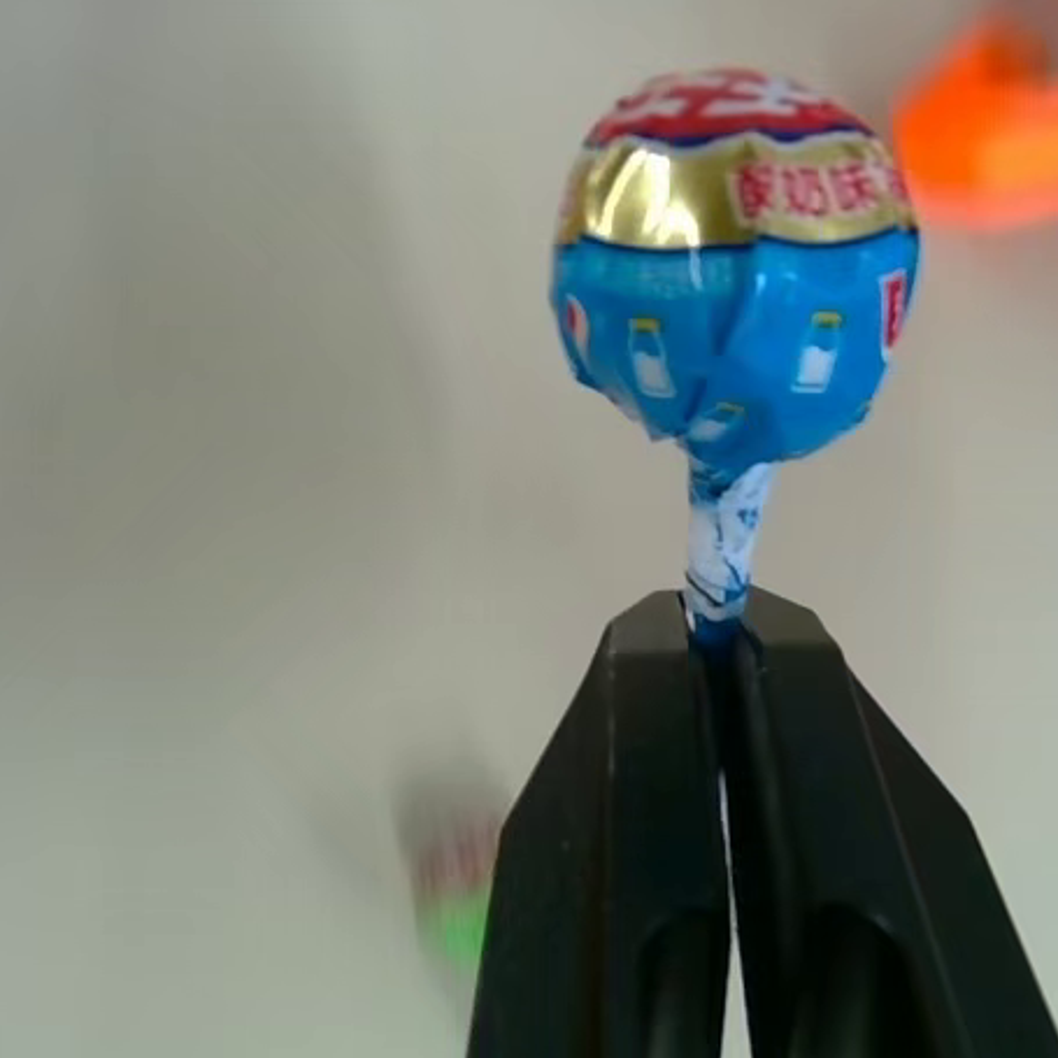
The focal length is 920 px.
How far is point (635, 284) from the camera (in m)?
0.069
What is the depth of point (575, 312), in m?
0.074
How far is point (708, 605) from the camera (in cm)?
8.2
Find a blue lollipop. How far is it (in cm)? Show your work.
Pixel: (733, 298)
Edges: (556, 244), (854, 425)
Apparent size = √((854 - 556)² + (425 - 244)²) = 349 px
Actual size ≈ 2.8 cm
Distance from the camera = focal length × actual size / apparent size = 920 × 2.8 / 349 = 7.4 cm
